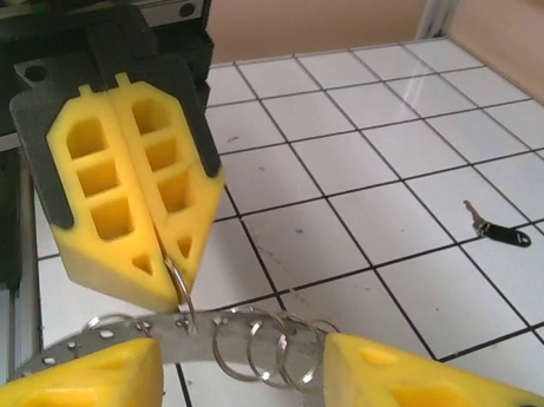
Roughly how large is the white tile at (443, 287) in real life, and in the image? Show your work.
Actual size ≈ 9.2 cm
Opposite edges: (422, 256), (481, 342)
Size in the image = √((481 - 422)² + (342 - 256)²) = 104 px
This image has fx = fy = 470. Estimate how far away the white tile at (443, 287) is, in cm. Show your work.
Distance = focal length × actual size / size in the image = 470 × 9.2 / 104 = 41.6 cm
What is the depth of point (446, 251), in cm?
46.2
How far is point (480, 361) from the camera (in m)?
0.378
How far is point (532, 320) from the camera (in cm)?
40.9
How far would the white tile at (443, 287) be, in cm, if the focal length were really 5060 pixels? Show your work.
Distance = focal length × actual size / size in the image = 5060 × 9.2 / 104 = 447.6 cm
